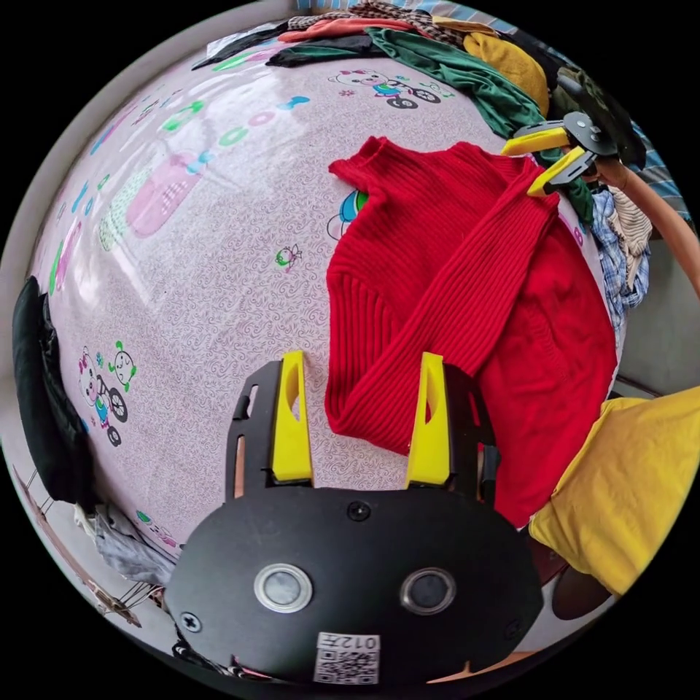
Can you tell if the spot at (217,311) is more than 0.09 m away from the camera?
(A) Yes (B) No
A
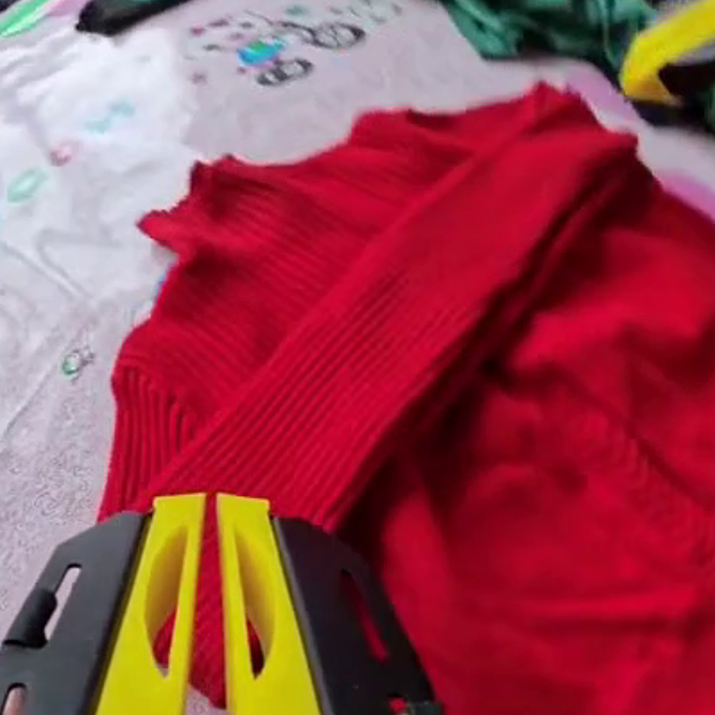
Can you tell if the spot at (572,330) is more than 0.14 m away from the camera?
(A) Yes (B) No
A
